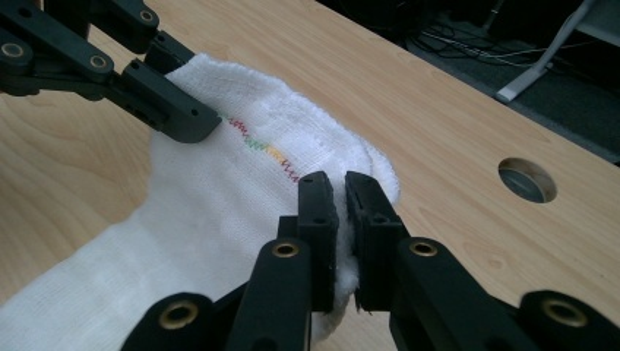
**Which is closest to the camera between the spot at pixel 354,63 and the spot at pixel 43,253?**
The spot at pixel 43,253

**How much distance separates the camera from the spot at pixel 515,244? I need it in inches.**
Roughly 9 inches

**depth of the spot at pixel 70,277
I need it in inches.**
Roughly 7 inches

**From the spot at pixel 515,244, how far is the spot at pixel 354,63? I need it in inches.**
Roughly 9 inches

